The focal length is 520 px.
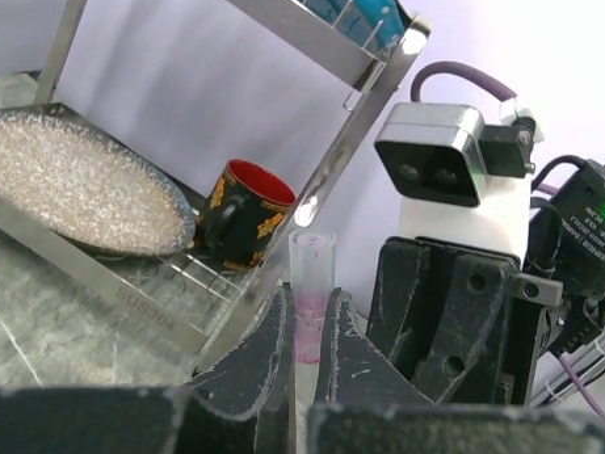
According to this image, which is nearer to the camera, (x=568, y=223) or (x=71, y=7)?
(x=568, y=223)

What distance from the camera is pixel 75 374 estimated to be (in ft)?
1.578

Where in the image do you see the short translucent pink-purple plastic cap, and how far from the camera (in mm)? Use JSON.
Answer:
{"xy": [311, 273], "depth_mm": 140}

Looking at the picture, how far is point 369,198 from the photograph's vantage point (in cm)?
81.9

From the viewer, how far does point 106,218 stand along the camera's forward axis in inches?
23.87

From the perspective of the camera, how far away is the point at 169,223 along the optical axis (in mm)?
675

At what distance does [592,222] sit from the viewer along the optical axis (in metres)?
0.246

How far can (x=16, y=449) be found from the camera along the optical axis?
33 millimetres

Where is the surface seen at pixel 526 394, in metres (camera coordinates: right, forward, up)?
(0.096, 0.211, -0.072)

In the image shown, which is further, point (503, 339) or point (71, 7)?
point (71, 7)

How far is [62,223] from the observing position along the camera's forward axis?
0.550 m

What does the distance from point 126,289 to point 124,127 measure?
469mm

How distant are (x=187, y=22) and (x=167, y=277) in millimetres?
407

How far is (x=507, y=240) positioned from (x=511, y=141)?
0.043 metres

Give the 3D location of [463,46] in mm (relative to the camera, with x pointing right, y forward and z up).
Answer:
(224, 701, 250)

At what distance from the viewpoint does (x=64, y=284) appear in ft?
1.834

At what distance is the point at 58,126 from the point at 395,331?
633mm

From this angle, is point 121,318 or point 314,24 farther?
point 121,318
